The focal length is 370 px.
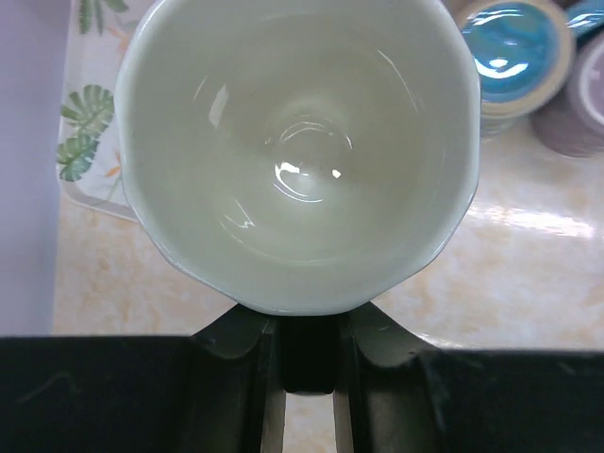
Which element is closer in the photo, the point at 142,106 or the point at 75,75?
the point at 142,106

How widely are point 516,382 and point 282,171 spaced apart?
9.3cm

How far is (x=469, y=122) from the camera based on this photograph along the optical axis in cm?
8.2

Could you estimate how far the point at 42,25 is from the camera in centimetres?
46.7

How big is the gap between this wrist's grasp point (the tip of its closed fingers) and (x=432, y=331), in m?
0.284

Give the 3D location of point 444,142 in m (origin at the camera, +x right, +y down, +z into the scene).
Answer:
(0.033, -0.020, 0.088)

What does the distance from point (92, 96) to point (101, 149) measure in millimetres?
70

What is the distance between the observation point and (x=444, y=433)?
29 mm

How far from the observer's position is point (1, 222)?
0.472 metres

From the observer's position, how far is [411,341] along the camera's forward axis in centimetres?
7.0

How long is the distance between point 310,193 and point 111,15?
0.498 meters

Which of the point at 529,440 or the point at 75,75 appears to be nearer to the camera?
the point at 529,440

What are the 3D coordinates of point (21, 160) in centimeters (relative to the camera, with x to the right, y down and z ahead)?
(-37.4, -8.7, 47.8)

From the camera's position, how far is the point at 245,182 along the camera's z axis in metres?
0.111

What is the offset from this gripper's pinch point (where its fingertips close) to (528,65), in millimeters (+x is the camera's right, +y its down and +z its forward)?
(143, -124, 88)

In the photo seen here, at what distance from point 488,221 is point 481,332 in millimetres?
113

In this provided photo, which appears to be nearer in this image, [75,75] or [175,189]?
[175,189]

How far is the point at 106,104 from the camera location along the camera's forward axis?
47.5 centimetres

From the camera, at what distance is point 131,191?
8.6 cm

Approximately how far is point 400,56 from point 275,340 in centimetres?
7.2

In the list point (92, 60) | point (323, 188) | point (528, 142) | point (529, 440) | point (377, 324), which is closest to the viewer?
point (529, 440)

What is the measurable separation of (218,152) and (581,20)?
27.5 centimetres

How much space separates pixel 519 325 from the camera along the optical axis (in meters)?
0.359

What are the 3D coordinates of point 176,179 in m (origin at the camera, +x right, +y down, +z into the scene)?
(-0.034, -0.012, 0.096)

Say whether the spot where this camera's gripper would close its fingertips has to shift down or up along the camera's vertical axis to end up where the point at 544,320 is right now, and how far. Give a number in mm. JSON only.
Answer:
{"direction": "down", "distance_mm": 71}

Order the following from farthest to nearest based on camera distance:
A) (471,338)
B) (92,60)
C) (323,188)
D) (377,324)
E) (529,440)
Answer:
(92,60), (471,338), (323,188), (377,324), (529,440)

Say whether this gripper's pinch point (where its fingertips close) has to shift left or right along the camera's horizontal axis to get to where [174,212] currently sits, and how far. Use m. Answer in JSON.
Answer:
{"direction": "left", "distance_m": 0.035}
